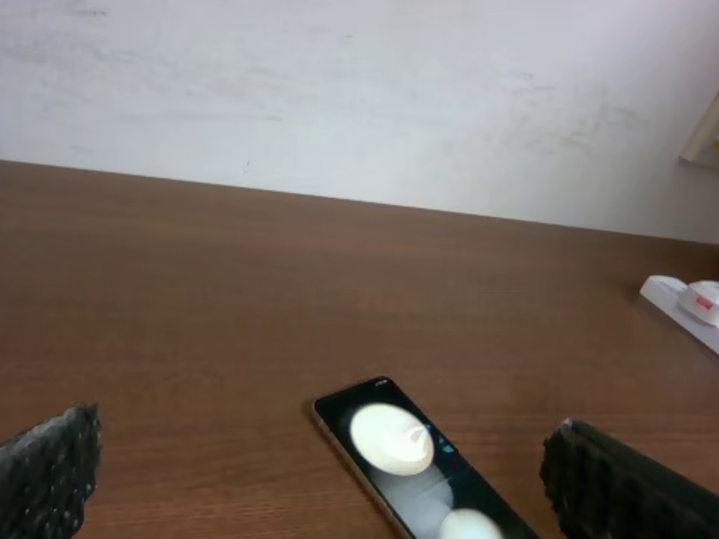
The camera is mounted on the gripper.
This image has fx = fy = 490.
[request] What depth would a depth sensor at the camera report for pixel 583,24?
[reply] The camera is 0.637 m from pixel 583,24.
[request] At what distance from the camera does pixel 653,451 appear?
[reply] Close to 0.387 m.
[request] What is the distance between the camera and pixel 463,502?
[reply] 0.292 m or so.
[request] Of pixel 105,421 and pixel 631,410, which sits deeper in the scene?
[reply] Probably pixel 631,410.
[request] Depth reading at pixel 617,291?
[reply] 0.642 m or so.
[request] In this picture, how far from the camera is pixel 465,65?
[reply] It's 0.618 m away.
